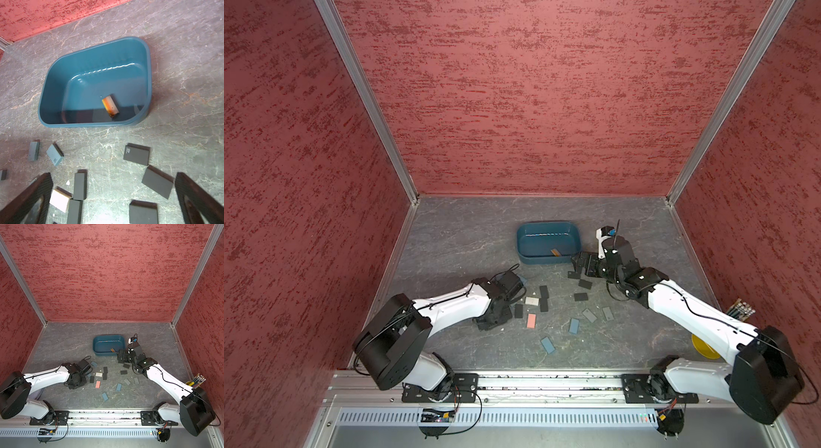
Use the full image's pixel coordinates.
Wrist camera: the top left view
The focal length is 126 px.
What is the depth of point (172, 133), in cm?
22.5
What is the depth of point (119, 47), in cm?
27.3
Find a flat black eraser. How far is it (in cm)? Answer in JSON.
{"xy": [137, 155], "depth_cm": 22.7}
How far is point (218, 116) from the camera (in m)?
0.21
